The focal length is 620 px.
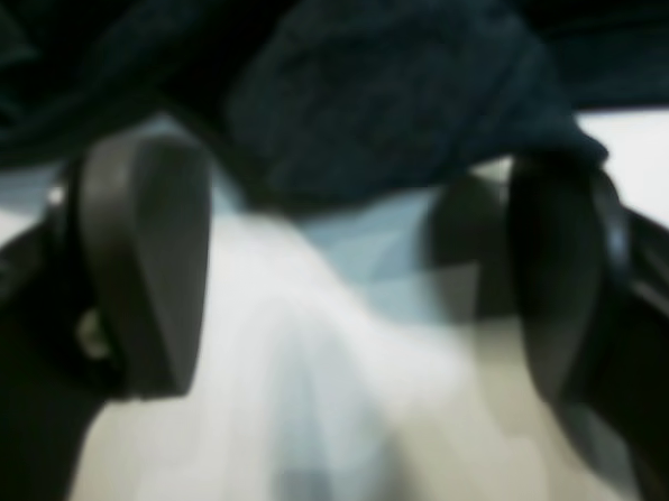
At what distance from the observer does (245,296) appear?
146 millimetres

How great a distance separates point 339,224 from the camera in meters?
0.14

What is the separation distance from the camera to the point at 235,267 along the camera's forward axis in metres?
0.15

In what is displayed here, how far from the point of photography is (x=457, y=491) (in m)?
0.12

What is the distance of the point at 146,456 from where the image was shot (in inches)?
5.83

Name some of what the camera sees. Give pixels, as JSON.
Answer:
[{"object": "t-shirt", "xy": [402, 52]}]

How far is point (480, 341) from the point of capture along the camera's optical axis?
121mm

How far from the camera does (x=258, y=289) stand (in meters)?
0.14

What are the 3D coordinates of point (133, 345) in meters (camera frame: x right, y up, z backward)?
(-0.027, -0.013, -0.084)

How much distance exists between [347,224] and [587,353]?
0.231 ft

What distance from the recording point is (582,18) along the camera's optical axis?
0.12 m

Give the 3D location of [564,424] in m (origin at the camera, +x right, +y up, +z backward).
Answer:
(0.042, -0.032, -0.111)
